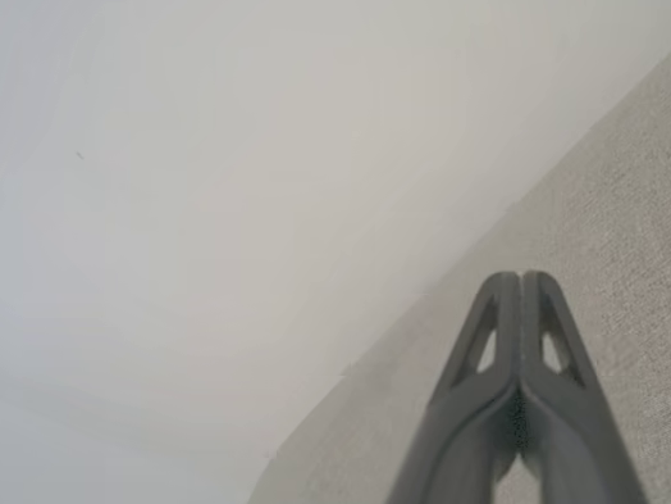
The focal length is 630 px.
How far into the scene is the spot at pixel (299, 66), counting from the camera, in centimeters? Around 58.5 centimeters
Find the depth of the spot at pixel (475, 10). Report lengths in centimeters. Around 52.8 centimeters
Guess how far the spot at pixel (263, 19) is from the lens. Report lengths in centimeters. Around 56.5 centimeters
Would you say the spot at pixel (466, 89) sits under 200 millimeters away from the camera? No
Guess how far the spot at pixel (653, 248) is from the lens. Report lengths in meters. Around 0.267 meters
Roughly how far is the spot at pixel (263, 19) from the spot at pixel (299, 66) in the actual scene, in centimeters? Around 4.9 centimeters
